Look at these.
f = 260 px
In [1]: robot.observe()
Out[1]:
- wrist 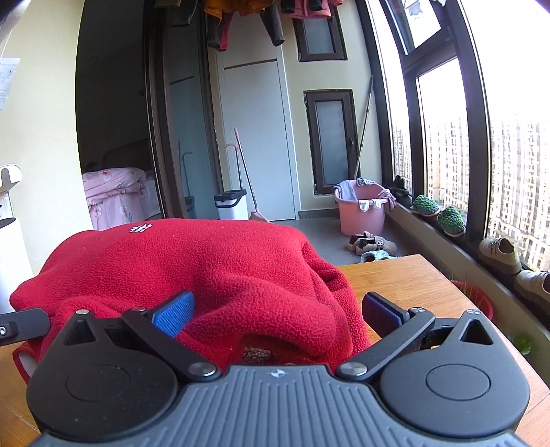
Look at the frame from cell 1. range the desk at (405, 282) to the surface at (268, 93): 229 cm
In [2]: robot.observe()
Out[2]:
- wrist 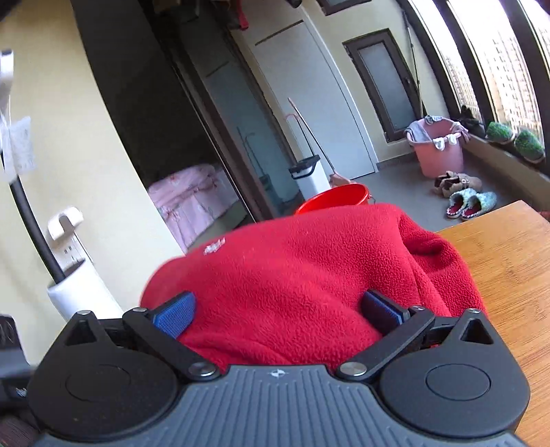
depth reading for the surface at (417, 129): 168 cm
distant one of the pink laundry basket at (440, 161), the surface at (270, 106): the surface at (270, 106)
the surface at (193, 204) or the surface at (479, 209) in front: the surface at (479, 209)
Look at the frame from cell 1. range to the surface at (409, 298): 24 cm
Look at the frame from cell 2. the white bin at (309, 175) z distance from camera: 179 cm
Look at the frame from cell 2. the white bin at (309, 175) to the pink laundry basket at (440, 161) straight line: 93 cm
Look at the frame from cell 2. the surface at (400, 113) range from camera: 191 cm
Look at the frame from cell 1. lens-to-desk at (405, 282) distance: 27 cm
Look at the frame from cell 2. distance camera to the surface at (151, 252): 76 cm
